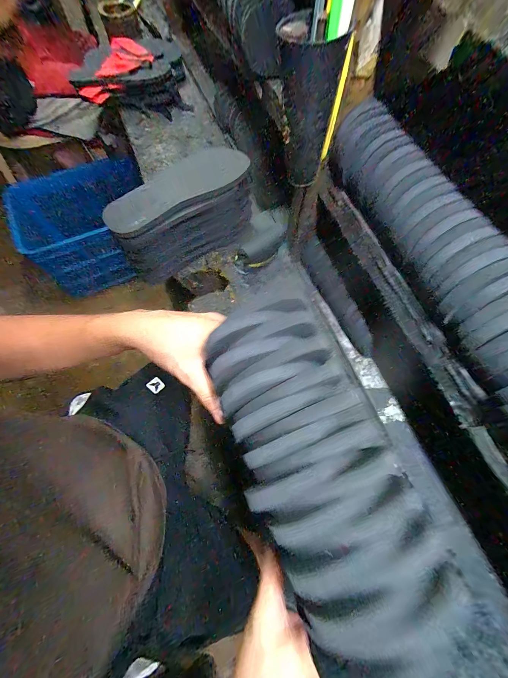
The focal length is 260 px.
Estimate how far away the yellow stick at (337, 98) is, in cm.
29.6
